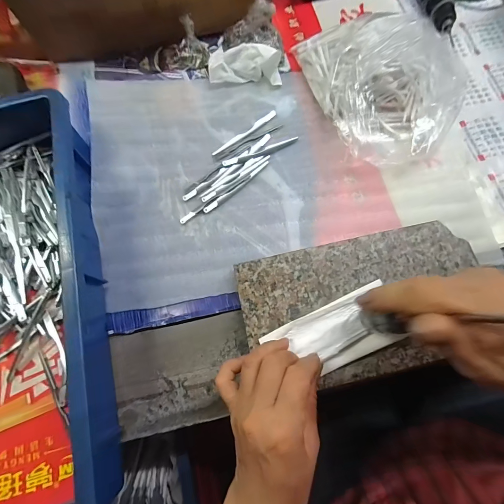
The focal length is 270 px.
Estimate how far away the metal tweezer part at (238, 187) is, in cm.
33.6
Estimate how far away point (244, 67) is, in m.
0.347
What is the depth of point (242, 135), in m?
0.357
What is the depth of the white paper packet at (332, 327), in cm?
25.3
